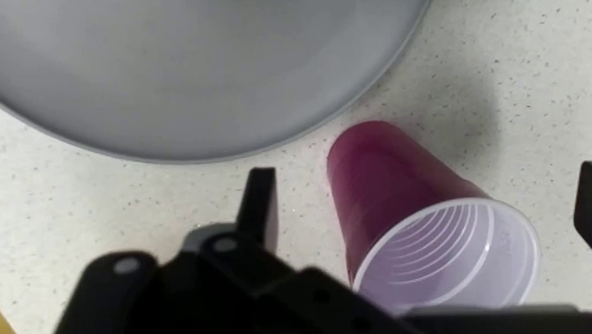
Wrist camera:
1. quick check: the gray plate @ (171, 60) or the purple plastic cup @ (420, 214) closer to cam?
the purple plastic cup
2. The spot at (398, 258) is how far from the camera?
approximately 32.3 centimeters
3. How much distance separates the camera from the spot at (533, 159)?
approximately 38.3 centimeters
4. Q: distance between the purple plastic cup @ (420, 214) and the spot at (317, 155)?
approximately 12.5 centimeters
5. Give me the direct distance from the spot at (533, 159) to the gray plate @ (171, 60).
approximately 25.3 centimeters
